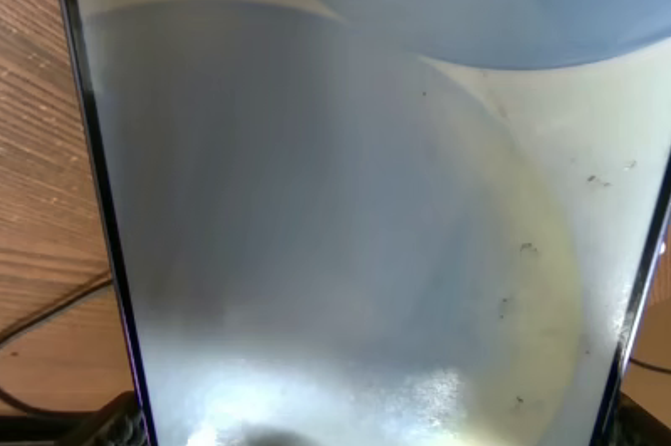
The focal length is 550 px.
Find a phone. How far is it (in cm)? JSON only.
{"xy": [391, 103], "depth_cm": 6.5}
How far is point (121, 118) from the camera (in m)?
0.066
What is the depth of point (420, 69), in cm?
6.3
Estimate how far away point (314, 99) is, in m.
0.065
